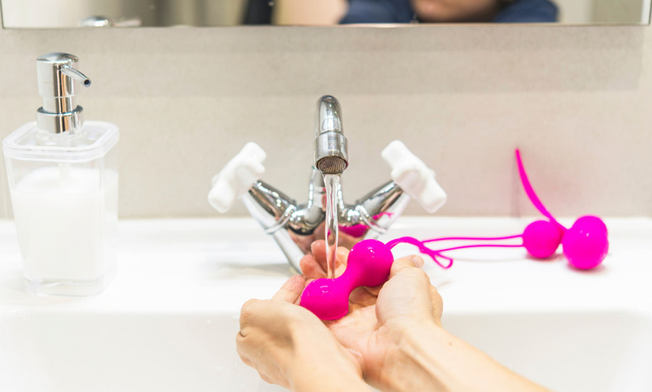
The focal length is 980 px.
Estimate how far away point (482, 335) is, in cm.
74.0
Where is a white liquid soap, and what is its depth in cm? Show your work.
Position in the image: (66, 224)
Opposite edges: (62, 163), (71, 281)
Size in pixels = sqrt((71 - 62)^2 + (281 - 163)^2) = 118 px
Real size ≈ 8.7 cm
Distance from the camera = focal length * real size / size in pixels = 980 * 8.7 / 118 = 72.3 cm
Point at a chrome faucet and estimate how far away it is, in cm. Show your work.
Position in the image: (312, 212)
Opposite edges: (210, 193), (443, 195)
Size in pixels = sqrt((443 - 210)^2 + (195 - 193)^2) = 233 px
Real size ≈ 18.2 cm
Distance from the camera = focal length * real size / size in pixels = 980 * 18.2 / 233 = 76.5 cm
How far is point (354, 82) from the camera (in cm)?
81.6
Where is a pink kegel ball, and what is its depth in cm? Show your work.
Position in the image: (354, 276)
Opposite edges: (310, 310), (388, 248)
Size in pixels = sqrt((388 - 310)^2 + (310 - 248)^2) = 100 px
Real size ≈ 7.4 cm
Distance from the camera = focal length * real size / size in pixels = 980 * 7.4 / 100 = 72.5 cm
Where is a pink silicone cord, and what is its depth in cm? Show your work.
Position in the image: (473, 238)
Opposite edges: (424, 241), (522, 235)
Size in pixels = sqrt((522 - 424)^2 + (241 - 235)^2) = 98 px
Real size ≈ 8.5 cm
Distance from the camera = focal length * real size / size in pixels = 980 * 8.5 / 98 = 85.0 cm
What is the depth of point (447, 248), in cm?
83.5
